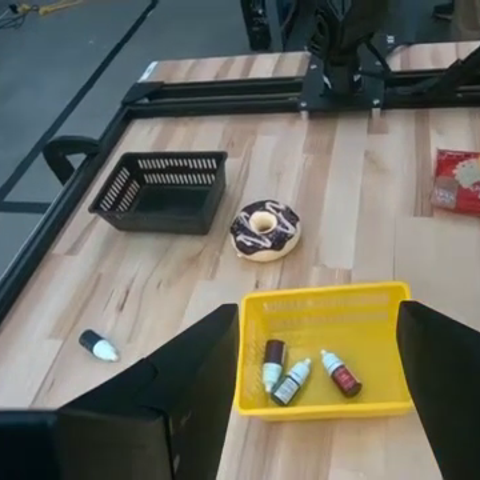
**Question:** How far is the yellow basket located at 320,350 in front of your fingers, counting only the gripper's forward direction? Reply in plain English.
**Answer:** Roughly 264 mm.

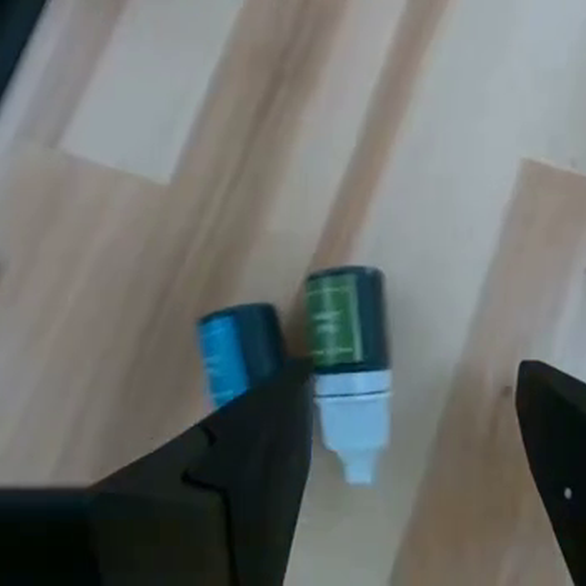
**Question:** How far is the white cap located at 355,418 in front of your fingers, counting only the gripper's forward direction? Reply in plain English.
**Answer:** Roughly 10 mm.

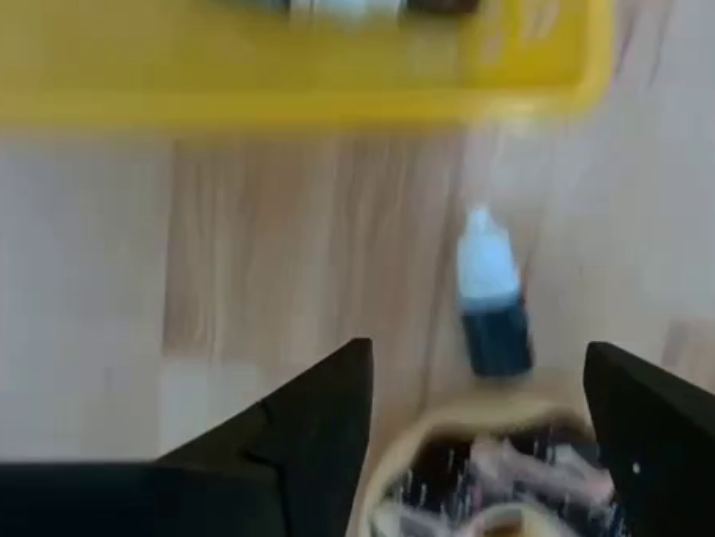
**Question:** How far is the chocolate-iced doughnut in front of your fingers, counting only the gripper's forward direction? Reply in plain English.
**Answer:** Roughly 12 mm.

